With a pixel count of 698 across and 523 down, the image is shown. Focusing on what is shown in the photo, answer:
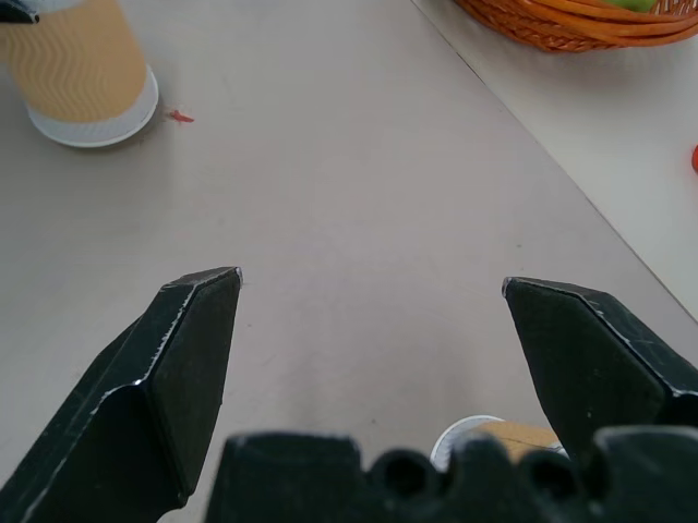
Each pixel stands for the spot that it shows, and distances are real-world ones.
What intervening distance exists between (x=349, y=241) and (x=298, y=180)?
0.166 ft

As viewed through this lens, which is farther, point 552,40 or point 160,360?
point 552,40

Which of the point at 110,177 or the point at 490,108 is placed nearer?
the point at 110,177

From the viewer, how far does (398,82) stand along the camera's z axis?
0.322 metres

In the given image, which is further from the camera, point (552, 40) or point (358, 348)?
point (552, 40)

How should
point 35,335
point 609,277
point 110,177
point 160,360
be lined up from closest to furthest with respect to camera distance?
point 160,360
point 35,335
point 110,177
point 609,277

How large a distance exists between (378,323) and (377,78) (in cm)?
18.3

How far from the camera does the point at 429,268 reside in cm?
27.0

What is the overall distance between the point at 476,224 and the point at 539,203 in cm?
5.8

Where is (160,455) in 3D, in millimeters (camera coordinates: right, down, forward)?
(-27, 29, 63)

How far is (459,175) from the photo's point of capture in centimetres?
30.2

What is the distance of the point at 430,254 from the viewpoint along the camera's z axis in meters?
0.274

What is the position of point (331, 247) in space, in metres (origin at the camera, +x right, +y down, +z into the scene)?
(-0.007, -0.008, 0.260)

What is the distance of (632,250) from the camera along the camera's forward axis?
0.312 m

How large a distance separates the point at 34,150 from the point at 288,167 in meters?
0.142

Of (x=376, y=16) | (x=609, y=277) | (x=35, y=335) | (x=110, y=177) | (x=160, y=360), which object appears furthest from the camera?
(x=376, y=16)

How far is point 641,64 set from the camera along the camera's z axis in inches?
15.37

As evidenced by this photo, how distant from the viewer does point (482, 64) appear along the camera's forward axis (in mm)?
348

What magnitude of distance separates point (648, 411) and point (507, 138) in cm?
29.9

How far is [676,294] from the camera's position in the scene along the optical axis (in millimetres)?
305

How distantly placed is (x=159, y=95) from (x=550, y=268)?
10.95 inches

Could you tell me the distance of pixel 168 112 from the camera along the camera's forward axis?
26.8 centimetres

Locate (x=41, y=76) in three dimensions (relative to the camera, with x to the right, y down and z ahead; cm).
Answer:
(-14.6, -9.0, 20.9)
